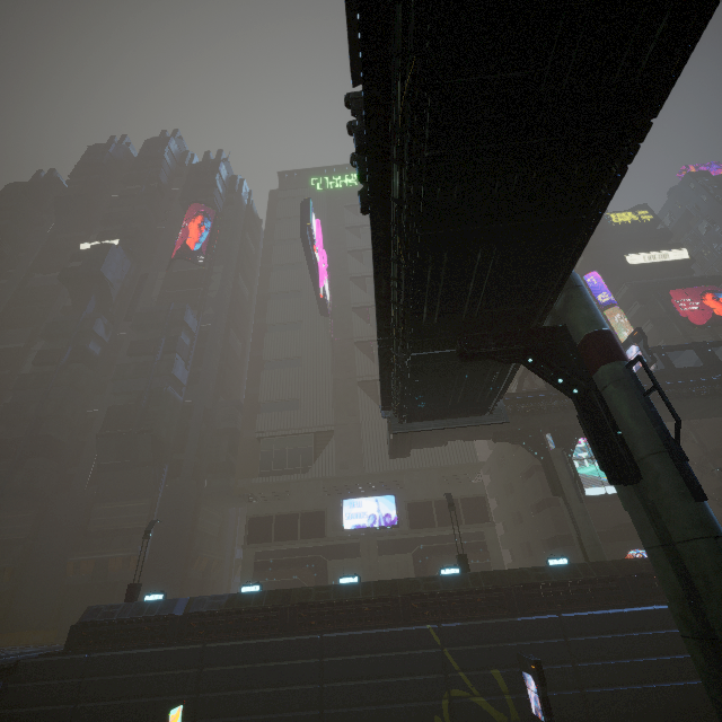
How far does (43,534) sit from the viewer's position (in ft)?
120

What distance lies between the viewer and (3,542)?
36406mm

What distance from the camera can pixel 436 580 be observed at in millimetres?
20031

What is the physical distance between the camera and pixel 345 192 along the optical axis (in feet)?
216

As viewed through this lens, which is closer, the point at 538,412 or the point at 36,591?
the point at 538,412

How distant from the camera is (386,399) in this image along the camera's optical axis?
667 inches

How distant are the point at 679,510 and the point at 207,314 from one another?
53756 millimetres

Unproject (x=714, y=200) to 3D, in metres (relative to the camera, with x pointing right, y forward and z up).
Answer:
(48.37, 49.38, 21.99)

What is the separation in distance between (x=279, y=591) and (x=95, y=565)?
81.9 feet

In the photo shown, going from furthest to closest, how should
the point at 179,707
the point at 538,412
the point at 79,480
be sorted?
the point at 79,480, the point at 538,412, the point at 179,707

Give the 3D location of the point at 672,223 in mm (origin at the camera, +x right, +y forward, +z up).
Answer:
(48577, 56219, 21346)

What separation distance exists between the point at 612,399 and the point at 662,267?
4887cm

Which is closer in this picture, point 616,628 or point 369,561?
point 616,628

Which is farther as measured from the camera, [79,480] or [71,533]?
[79,480]

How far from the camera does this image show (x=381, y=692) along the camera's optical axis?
55.5 ft

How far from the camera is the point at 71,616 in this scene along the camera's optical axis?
1276 inches

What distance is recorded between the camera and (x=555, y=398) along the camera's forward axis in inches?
987

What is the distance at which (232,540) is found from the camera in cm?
4819

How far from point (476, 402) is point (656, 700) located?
15.5 meters

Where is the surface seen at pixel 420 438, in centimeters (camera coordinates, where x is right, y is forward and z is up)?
(451, 2748, -588)

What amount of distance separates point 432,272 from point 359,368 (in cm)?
3567

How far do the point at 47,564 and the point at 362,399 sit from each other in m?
34.9

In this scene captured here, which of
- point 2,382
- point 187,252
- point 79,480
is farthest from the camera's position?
point 187,252
